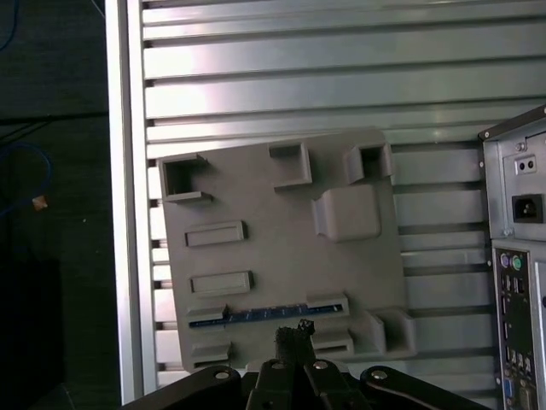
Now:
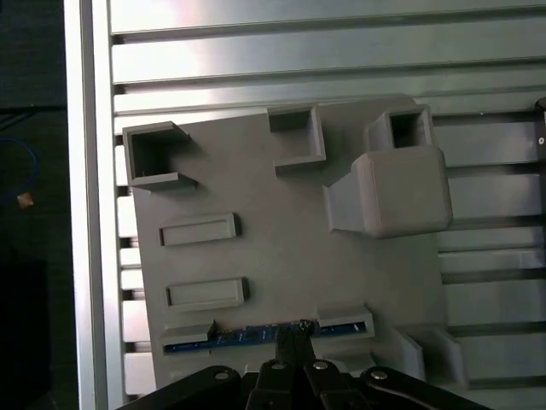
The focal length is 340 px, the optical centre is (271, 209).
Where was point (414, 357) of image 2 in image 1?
[379, 331]
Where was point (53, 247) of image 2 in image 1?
[66, 247]
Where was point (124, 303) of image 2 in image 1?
[155, 291]
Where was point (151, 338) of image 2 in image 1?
[177, 318]
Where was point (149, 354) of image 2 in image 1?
[175, 330]
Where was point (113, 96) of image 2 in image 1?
[146, 128]
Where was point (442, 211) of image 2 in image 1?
[374, 226]
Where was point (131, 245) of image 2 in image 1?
[160, 246]
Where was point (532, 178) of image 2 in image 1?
[476, 193]
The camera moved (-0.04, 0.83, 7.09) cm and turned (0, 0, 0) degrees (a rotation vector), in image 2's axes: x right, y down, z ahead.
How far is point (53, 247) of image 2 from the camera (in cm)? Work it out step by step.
Same point in image 1: (66, 247)
Lens distortion: small
Without the rotation = (66, 247) rotated by (0, 0, 0) degrees = (66, 247)
Shift in x = 66 - 53 = 13 px
Pixels from centre = 66 - 271 = -205 px
Depth = (focal length * move right - pixels from centre * move ahead) / shift = (340 * (-0.04) - (-205) * 7.09) / 13 = (-13.6 - (-1453.45)) / 13 = 1439.85 / 13 = 110.8 cm
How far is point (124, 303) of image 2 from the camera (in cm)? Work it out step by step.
Same point in image 1: (155, 291)
Lens distortion: small
Without the rotation = (155, 291) rotated by (0, 0, 0) degrees = (155, 291)
Shift in x = 155 - 124 = 31 px
Pixels from centre = 155 - 271 = -116 px
Depth = (focal length * move right - pixels from centre * move ahead) / shift = (340 * (-0.04) - (-116) * 7.09) / 31 = (-13.6 - (-822.44)) / 31 = 808.84 / 31 = 26.1 cm
